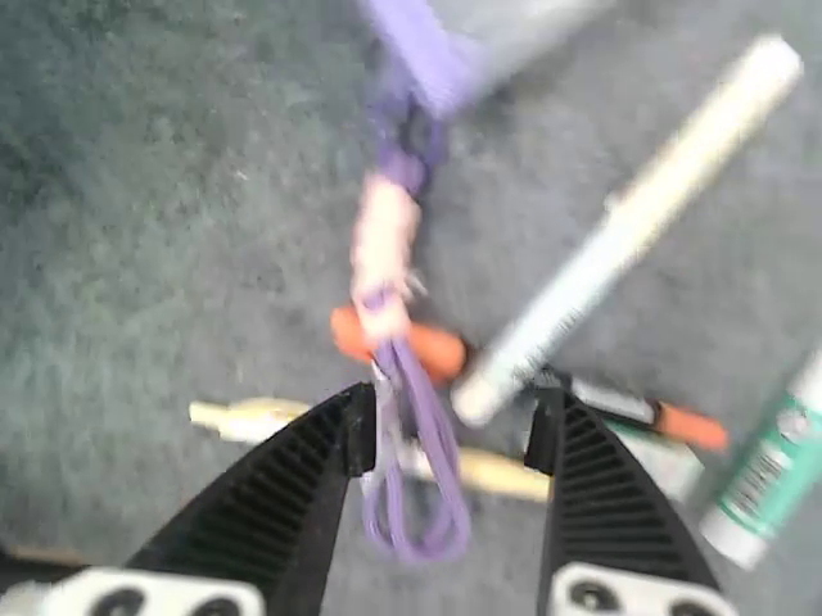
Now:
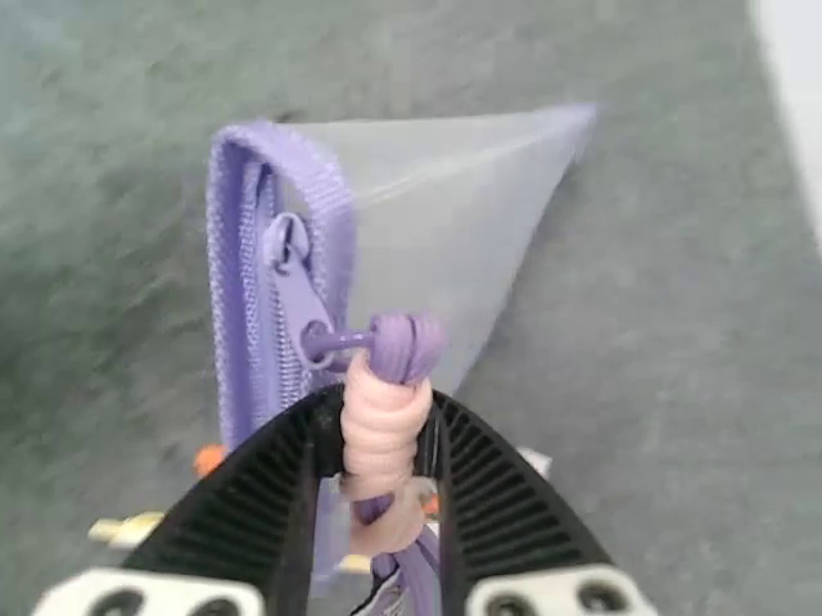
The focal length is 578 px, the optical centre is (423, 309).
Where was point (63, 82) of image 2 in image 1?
out of view
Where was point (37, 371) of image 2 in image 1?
[95, 185]
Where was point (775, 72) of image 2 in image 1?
out of view
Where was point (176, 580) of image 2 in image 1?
on the gripper
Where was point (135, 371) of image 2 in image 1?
[234, 192]
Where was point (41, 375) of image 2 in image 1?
[101, 191]
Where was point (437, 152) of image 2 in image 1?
out of view
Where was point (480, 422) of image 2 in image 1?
on the gripper
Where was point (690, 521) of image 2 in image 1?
out of view
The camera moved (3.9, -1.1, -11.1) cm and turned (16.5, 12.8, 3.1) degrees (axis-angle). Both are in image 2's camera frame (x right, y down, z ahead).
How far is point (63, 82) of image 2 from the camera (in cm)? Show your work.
Match in image 1: out of view, so can't triangulate
Depth by eye ≈ 25.9 cm
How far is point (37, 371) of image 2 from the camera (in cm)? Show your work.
Match in image 1: (95, 185)
Lens distortion: small
With the camera's turn undone = (95, 185) rotated by (-16.5, -12.8, -3.1) degrees = (-99, 372)
Shift in x = -99 - 37 = -136 px
Pixels from centre = -99 - 423 = -522 px
Depth = (focal length · move right - pixels from centre · move ahead) / shift = (578 · 3.9 - (-522) · (-11.1)) / (-136) = (2254.2 - 5794.2) / (-136) = -3540 / (-136) = 26.0 cm
